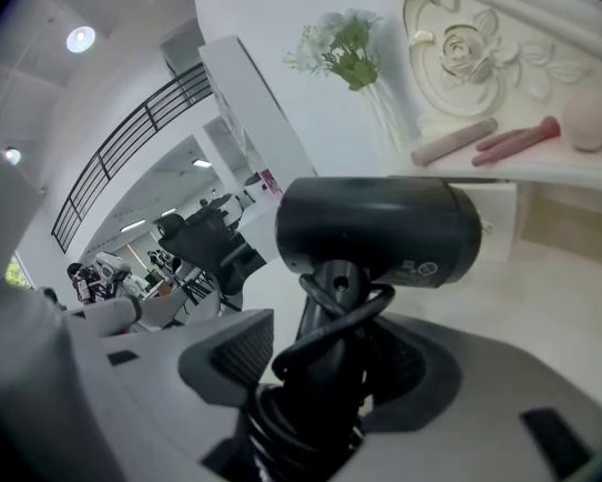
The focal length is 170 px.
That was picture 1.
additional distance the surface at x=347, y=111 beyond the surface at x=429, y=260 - 30.0cm
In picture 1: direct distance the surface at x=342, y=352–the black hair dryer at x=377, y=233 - 6.8cm
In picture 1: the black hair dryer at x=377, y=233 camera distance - 9.0cm
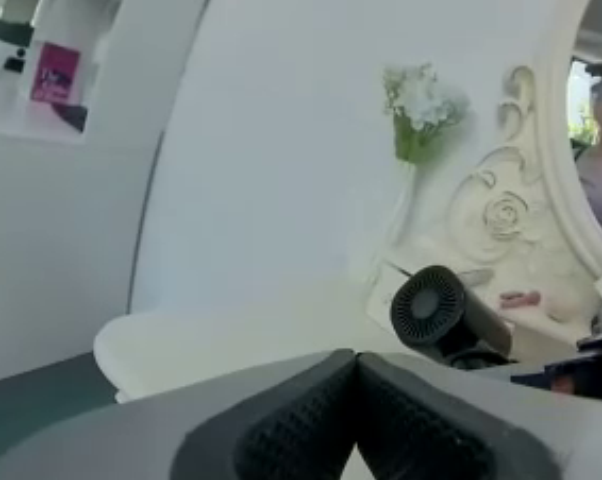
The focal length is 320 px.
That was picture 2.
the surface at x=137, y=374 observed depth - 23.3cm
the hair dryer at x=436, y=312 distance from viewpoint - 23.7cm
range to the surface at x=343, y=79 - 58.7cm
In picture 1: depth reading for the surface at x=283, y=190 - 101.6cm
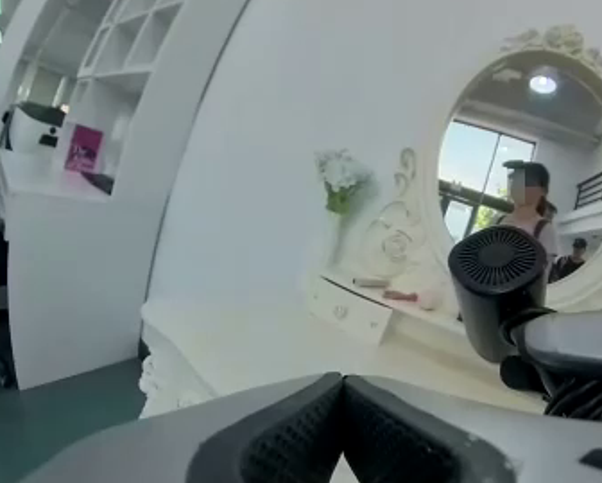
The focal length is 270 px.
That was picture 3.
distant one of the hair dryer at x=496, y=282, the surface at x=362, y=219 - the surface at x=362, y=219
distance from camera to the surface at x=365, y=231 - 63.1cm
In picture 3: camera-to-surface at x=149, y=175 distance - 102.7cm
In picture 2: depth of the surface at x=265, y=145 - 72.5cm
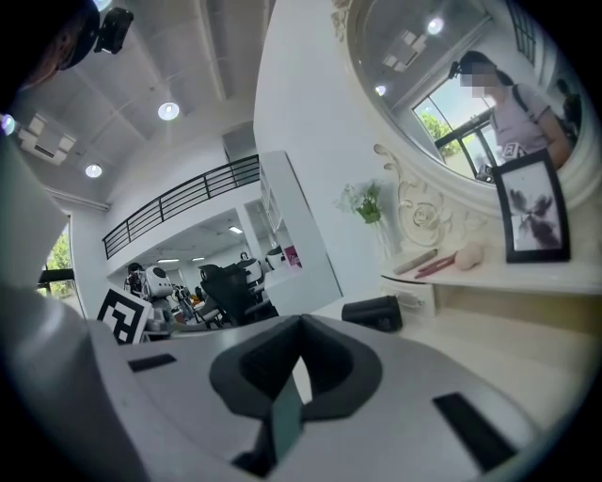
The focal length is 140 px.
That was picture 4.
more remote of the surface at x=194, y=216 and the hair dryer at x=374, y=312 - the surface at x=194, y=216
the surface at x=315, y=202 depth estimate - 106.8cm
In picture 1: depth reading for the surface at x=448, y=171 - 9.8cm
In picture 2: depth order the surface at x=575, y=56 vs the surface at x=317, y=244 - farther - the surface at x=317, y=244
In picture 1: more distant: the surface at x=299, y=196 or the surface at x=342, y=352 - the surface at x=299, y=196
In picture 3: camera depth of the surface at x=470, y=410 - 6.8cm
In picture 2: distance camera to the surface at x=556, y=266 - 38.0cm
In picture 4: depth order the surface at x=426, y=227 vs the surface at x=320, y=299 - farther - the surface at x=320, y=299
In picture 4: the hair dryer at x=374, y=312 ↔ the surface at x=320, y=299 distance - 103.2cm
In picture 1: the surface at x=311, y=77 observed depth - 40.0cm
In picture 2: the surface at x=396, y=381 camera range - 9.0cm
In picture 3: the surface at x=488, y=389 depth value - 39.3cm
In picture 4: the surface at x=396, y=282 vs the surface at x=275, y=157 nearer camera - the surface at x=396, y=282
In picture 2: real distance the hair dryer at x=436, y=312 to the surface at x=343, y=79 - 51.8cm
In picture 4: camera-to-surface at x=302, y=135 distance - 76.5cm
